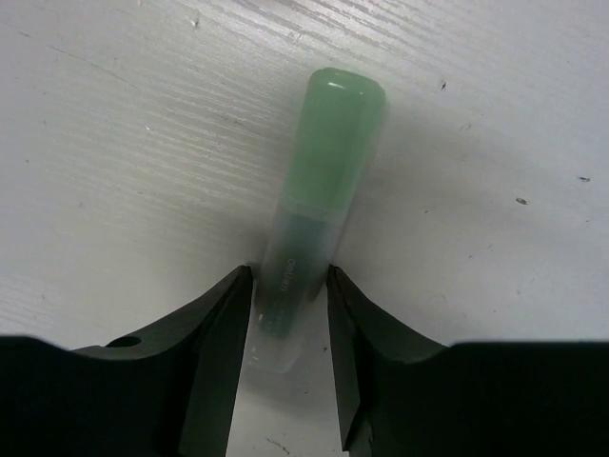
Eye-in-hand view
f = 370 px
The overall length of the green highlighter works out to one hundred five millimetres.
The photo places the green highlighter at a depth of one hundred twenty millimetres.
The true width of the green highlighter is twenty-five millimetres.
